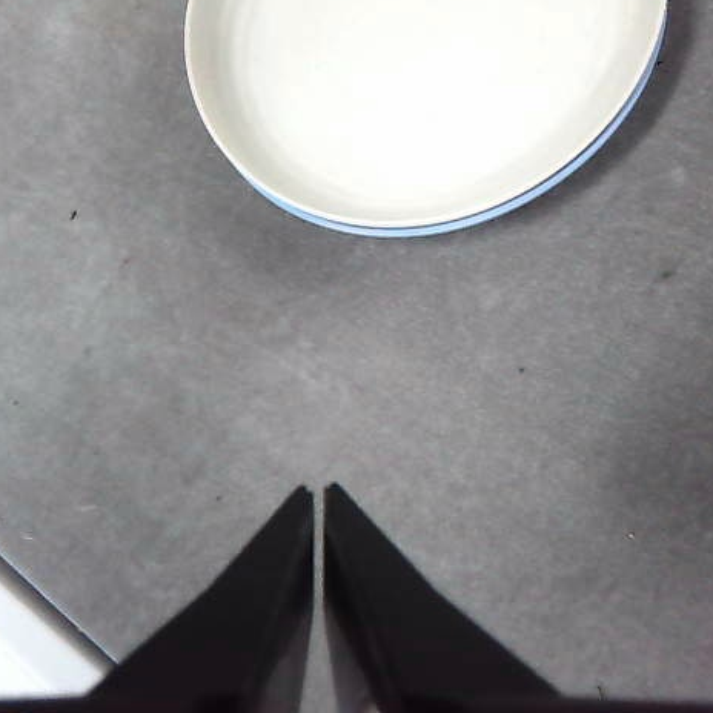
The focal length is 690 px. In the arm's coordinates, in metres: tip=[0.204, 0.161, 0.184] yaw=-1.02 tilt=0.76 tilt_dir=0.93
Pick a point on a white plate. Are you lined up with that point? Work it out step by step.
White plate: at (386, 105)
Spot straight below the gripper: (450, 544)
Error right in the picture ≈ -0.017 m
Error up in the picture ≈ 0.189 m
Picture right, in the arm's axes = (cos(yaw), sin(yaw)) = (cos(-1.02), sin(-1.02)) = (0.523, -0.852)
Picture up, in the arm's axes = (-sin(yaw), cos(yaw)) = (0.852, 0.523)
Move = error right × picture right + error up × picture up = -0.017 × (0.523, -0.852) + 0.189 × (0.852, 0.523) = (0.152, 0.113) m
Goal = tip + move = (0.204, 0.161) + (0.152, 0.113) = (0.356, 0.274) m
Length of the move = √(0.152² + 0.113²) = 0.189 m
Lined up (within 0.02 m)? 0.189 ≥ 0.02, so no
